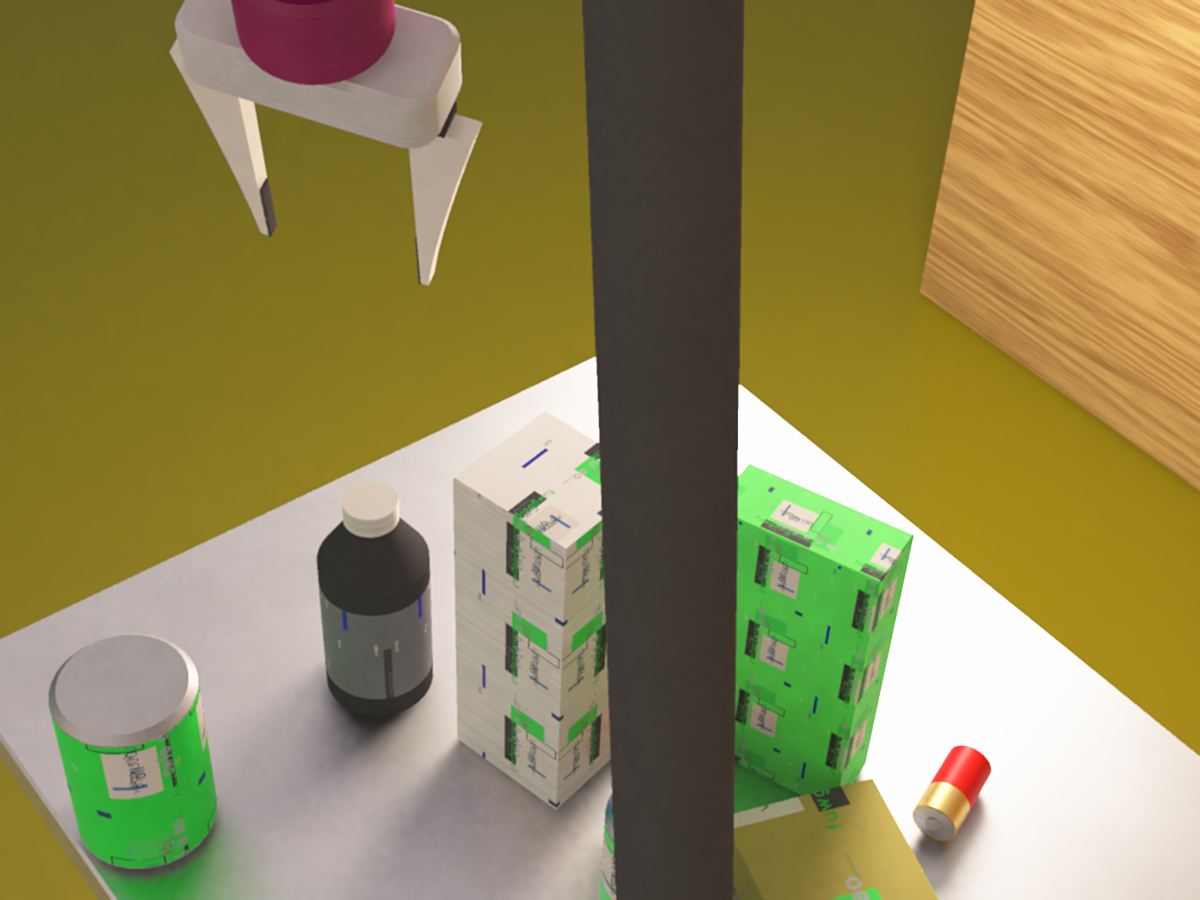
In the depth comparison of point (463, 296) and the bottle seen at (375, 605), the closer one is the bottle seen at (375, 605).
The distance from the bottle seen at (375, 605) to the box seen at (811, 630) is two hundred thirty-five millimetres.
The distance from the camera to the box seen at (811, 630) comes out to nine hundred eighty-six millimetres.
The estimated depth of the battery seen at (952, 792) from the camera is one thousand forty-five millimetres.
